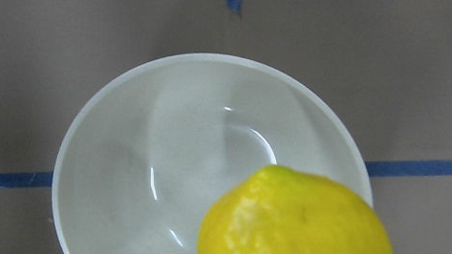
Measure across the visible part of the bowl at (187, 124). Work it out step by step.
Real size: about 14.4 cm
Opposite edges: (61, 246), (318, 97)
Size in the image = sqrt((318 - 61)^2 + (246 - 97)^2) = 297 px
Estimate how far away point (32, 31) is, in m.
0.265
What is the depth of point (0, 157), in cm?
28.6
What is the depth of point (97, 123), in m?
0.216
